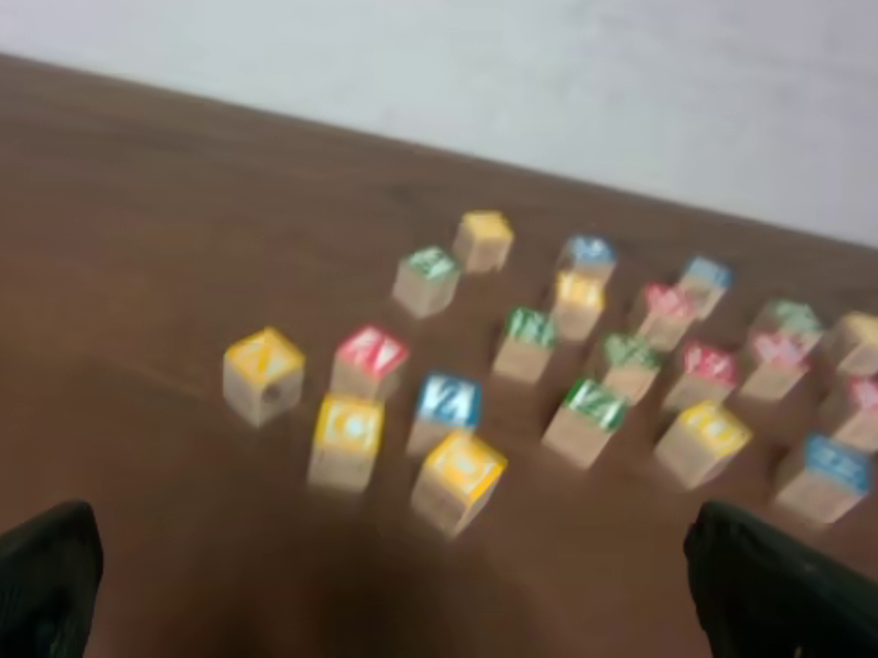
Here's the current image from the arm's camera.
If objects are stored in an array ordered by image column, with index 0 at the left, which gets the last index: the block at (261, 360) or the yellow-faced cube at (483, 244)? The yellow-faced cube.
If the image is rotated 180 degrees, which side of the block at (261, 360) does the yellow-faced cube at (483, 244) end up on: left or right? Left.
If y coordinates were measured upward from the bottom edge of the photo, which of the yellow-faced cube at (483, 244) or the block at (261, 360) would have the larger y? The yellow-faced cube.
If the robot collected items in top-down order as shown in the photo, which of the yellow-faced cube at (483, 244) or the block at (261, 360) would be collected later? The block.
